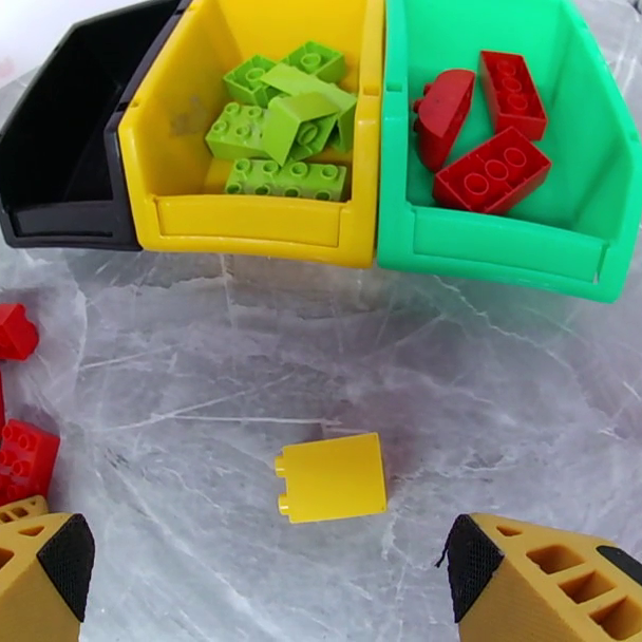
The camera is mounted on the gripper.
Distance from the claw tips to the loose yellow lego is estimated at 78 mm.
